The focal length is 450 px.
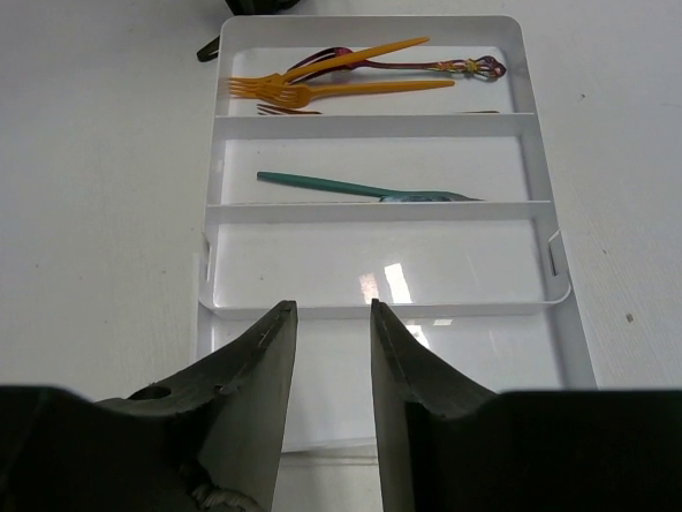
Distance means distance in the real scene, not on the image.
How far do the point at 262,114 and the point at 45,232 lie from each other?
8.03 inches

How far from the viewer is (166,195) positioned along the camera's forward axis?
0.382m

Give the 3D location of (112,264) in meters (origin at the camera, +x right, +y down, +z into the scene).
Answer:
(-0.182, 0.007, 0.362)

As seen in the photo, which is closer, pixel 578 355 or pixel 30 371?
pixel 578 355

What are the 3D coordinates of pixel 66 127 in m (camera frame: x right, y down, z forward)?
(-0.245, -0.114, 0.406)

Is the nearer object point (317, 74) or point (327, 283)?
point (327, 283)

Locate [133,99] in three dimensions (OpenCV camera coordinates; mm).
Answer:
(-190, -142, 415)

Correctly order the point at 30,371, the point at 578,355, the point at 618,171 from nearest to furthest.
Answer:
the point at 578,355, the point at 30,371, the point at 618,171

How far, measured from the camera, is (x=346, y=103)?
0.407 metres

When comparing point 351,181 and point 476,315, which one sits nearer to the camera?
point 476,315

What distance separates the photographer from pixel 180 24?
0.444 m

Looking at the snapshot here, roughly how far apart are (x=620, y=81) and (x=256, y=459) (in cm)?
47.8

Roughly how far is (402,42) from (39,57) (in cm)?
34.2

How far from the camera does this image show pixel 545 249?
1.152 ft

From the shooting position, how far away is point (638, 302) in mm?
347

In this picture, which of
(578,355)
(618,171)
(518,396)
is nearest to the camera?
(518,396)

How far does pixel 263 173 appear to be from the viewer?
0.381 m

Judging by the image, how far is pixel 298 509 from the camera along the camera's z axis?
11.90 inches

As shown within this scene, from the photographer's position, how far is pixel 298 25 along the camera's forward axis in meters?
0.410

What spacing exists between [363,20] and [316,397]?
1.061 ft

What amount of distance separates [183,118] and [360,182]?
171mm

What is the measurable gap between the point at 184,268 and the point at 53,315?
105 millimetres

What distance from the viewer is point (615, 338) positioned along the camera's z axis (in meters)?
0.338
